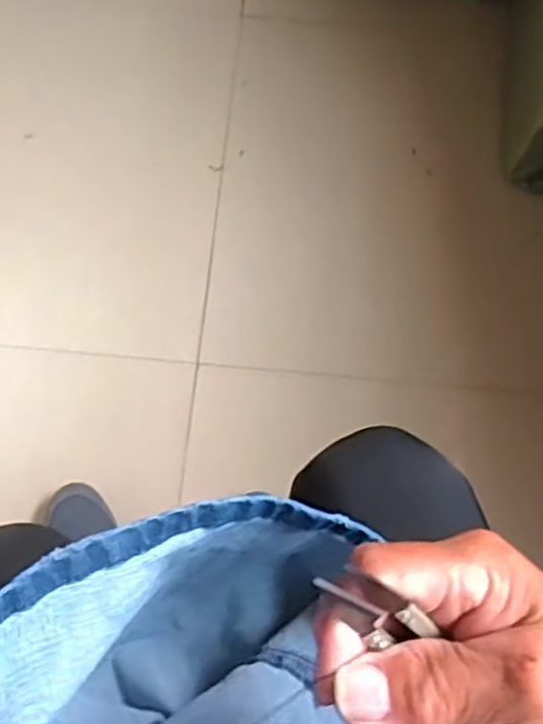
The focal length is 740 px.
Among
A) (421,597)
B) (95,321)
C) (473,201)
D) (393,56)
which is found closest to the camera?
(421,597)

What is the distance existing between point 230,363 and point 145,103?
59.6 cm

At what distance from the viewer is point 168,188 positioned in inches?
49.97

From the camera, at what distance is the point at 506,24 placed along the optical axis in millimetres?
1501

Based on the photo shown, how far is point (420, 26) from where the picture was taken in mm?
1538

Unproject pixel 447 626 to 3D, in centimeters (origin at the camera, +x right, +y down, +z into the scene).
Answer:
(6.4, 9.6, 27.4)

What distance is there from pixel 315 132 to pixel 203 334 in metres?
0.509

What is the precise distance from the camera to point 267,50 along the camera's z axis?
1467 mm

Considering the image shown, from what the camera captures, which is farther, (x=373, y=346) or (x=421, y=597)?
(x=373, y=346)

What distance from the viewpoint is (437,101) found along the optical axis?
4.664 ft

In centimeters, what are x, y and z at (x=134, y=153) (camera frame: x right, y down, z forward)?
(-24.8, -37.7, 130.6)

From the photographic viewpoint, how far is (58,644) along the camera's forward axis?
0.285 m

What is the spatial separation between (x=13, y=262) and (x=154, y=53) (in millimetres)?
582

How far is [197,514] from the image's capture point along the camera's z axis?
311 millimetres

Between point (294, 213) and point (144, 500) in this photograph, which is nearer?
point (144, 500)

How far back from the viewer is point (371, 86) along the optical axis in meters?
1.453

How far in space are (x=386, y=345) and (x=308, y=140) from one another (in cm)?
46.5

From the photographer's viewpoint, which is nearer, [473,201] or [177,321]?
[177,321]

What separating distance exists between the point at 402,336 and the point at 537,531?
0.349 meters

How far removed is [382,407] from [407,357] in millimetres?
87

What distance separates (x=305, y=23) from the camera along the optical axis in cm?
153.1

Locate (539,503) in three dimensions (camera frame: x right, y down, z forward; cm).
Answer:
(39.6, 20.8, 111.1)

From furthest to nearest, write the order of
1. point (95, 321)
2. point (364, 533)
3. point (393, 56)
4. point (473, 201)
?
point (393, 56)
point (473, 201)
point (95, 321)
point (364, 533)
